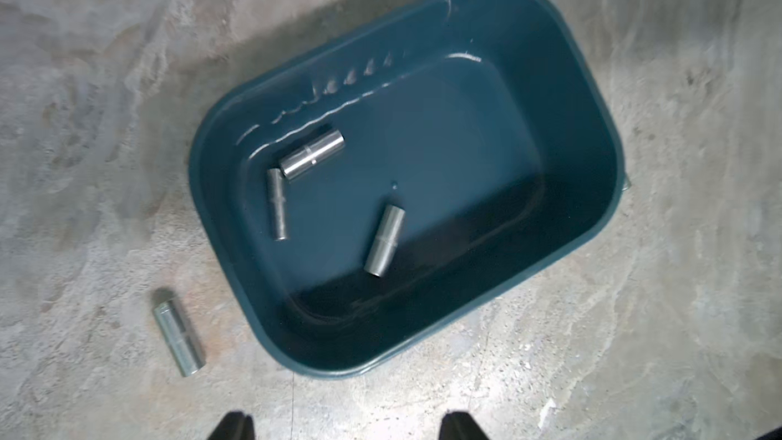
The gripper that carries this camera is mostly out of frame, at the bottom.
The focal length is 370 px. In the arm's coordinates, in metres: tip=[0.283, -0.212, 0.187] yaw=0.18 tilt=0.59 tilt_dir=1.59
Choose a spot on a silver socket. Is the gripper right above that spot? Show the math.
Silver socket: at (384, 246)
Going straight down, the gripper lands at: (321, 325)
Gap right in the image: about 0.043 m
Gap up in the image: about 0.051 m
Image right, in the arm's axes = (cos(yaw), sin(yaw)) = (cos(0.18), sin(0.18)) = (0.984, 0.179)
Image up, in the arm's axes = (-sin(yaw), cos(yaw)) = (-0.179, 0.984)
Move = gap right * image right + gap up * image up = 0.043 * (0.984, 0.179) + 0.051 * (-0.179, 0.984) = (0.033, 0.058) m
New position = tip + move = (0.283, -0.212) + (0.033, 0.058) = (0.316, -0.154) m
Length of the move = sqrt(0.033^2 + 0.058^2) = 0.067 m
Lined up (within 0.02 m)? 0.067 >= 0.02, so no
